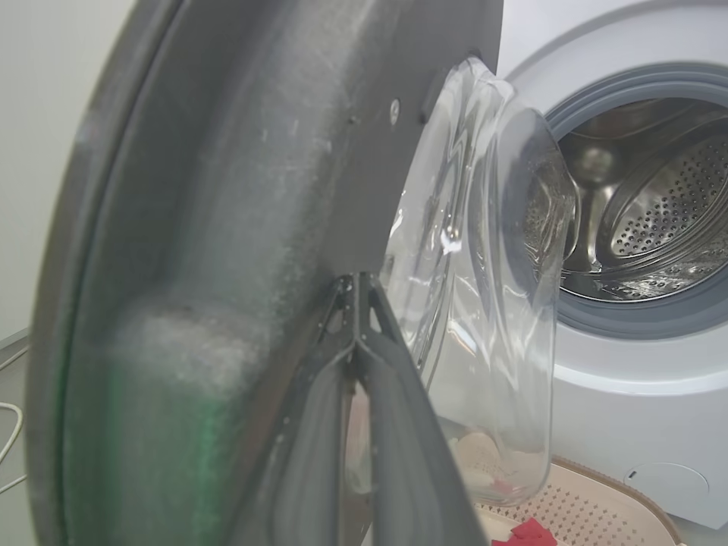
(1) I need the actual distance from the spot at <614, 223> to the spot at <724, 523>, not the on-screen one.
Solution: Approx. 0.562 meters
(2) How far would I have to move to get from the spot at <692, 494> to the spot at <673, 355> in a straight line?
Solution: Approx. 0.262 meters
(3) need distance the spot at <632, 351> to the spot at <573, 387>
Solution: Approx. 0.098 meters
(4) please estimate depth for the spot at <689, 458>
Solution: Approx. 0.537 meters
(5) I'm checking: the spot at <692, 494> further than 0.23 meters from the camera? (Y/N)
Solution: Y
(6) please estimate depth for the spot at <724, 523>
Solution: Approx. 0.568 meters
